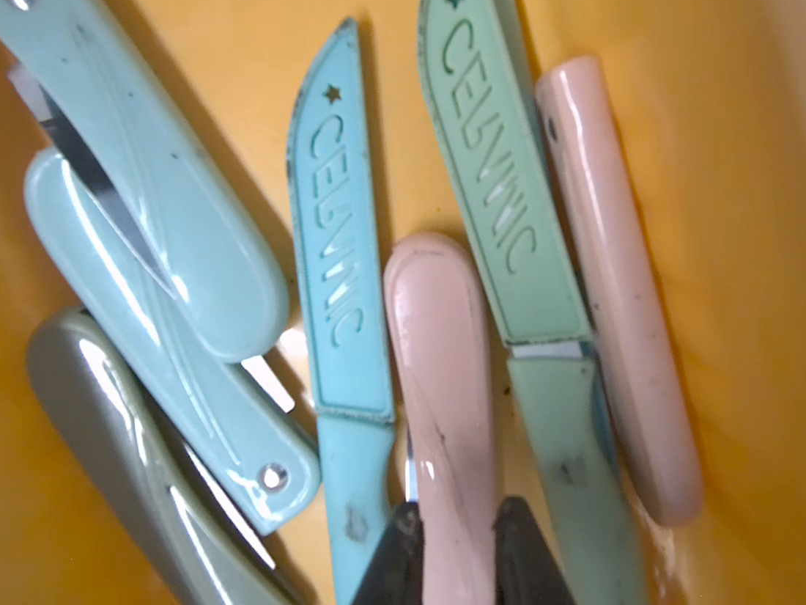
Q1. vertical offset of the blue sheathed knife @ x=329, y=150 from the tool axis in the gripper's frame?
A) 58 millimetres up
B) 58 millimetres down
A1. A

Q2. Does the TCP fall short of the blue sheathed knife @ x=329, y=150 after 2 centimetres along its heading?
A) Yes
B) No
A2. A

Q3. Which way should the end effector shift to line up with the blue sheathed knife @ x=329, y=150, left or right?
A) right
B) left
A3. B

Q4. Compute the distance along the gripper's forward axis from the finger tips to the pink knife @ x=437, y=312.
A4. 26 millimetres

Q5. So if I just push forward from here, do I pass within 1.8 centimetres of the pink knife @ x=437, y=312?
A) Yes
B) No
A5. B

